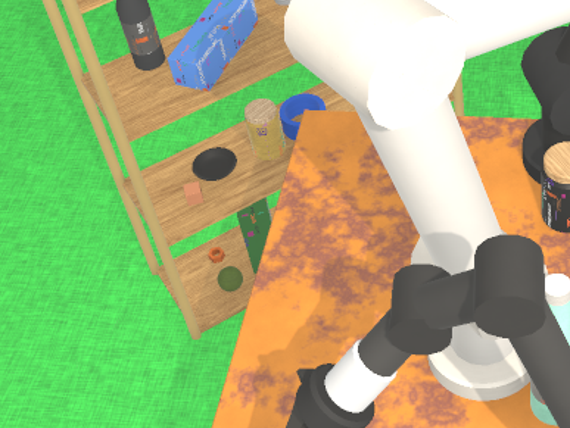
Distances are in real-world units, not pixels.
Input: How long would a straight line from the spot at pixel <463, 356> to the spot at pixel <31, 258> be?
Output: 1.65 meters
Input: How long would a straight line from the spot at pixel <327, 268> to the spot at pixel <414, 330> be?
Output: 0.59 meters
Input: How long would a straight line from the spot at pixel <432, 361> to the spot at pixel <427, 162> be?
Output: 0.41 meters
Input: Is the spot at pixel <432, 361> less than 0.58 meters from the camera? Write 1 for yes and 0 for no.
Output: 0
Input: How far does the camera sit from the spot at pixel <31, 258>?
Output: 2.81 meters
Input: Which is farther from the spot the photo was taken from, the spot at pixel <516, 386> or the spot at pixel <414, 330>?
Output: the spot at pixel <516, 386>
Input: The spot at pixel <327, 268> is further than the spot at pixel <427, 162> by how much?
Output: 0.50 meters
